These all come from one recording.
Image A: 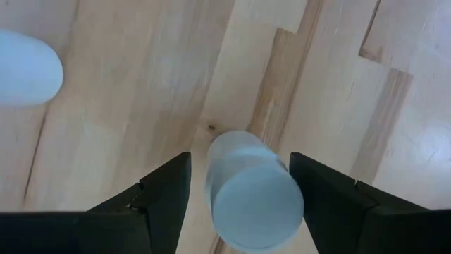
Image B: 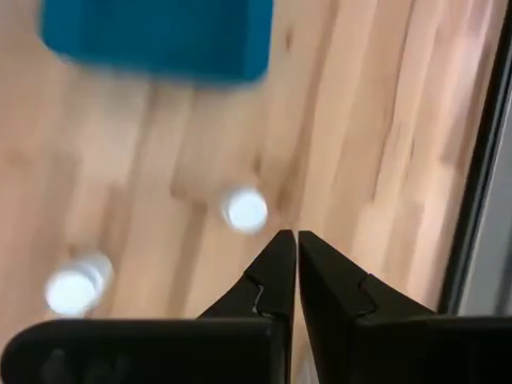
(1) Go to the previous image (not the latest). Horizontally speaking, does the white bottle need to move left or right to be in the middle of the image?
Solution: right
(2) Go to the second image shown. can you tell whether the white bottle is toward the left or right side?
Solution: left
